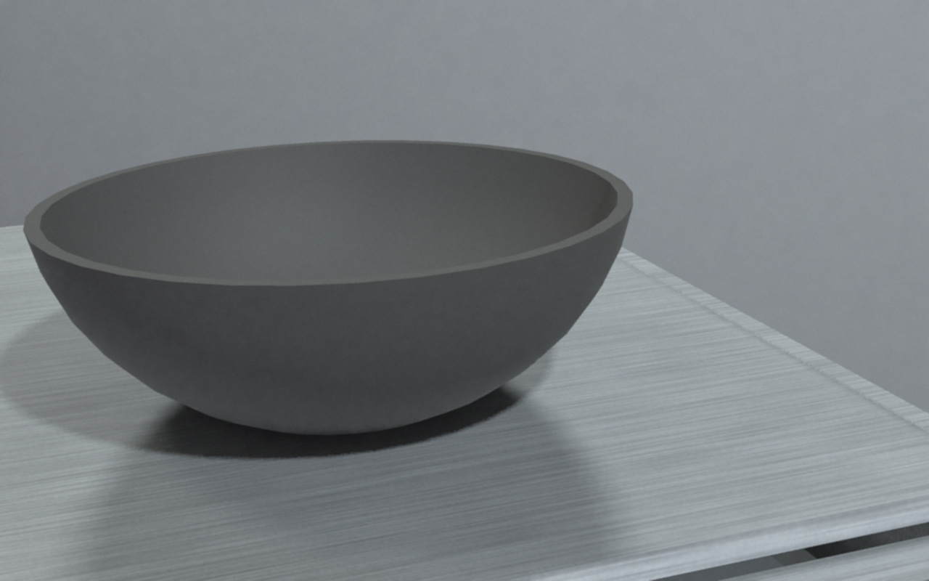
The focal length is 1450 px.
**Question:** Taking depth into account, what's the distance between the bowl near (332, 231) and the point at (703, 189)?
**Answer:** About 240.1cm.

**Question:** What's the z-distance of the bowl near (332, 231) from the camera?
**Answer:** About 33.8cm.

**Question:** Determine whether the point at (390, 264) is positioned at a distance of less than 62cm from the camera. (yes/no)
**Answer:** Yes.

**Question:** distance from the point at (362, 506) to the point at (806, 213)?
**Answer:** About 246.1cm.

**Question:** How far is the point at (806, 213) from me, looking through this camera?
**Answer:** About 261.4cm.

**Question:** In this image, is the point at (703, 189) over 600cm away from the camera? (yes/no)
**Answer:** No.

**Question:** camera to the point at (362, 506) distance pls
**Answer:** About 24.3cm.

